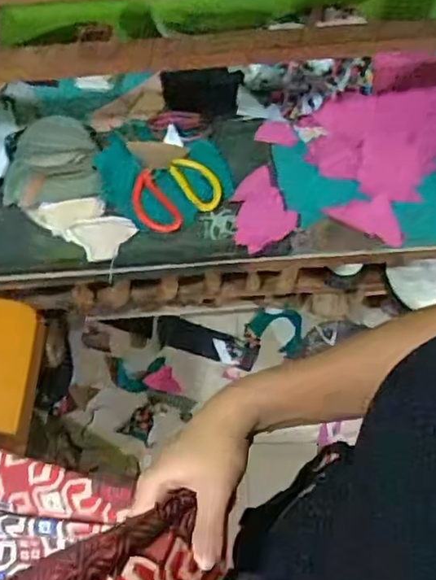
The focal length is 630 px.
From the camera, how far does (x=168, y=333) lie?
1.485m

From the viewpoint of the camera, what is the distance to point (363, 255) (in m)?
0.903

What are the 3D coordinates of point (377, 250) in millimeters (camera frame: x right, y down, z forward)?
(225, -57, 898)

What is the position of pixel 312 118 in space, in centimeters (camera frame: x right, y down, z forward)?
(14.9, -27.2, 98.7)

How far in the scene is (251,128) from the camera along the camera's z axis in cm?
97.6

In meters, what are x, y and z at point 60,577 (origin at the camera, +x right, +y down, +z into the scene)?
(-0.082, 0.149, 0.329)

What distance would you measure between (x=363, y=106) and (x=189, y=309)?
21.66 inches

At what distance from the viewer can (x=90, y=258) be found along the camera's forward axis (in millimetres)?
856

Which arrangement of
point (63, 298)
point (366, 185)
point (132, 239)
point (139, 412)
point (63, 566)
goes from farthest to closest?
point (139, 412), point (63, 298), point (366, 185), point (132, 239), point (63, 566)

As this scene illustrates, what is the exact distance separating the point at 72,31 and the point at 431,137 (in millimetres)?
646

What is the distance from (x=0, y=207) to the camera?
884 mm

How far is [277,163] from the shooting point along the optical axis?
943 millimetres

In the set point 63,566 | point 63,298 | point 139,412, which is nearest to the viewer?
point 63,566

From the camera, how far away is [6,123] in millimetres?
943

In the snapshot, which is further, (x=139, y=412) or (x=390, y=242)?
(x=139, y=412)

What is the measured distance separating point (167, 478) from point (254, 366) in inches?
40.74

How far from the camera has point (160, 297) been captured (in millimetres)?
1122

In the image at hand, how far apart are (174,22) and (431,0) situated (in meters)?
0.450

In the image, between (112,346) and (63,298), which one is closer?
(63,298)

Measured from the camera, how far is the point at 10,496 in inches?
20.71

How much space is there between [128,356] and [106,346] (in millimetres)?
60

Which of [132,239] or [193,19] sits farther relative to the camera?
[193,19]

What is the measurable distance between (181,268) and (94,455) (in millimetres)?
648
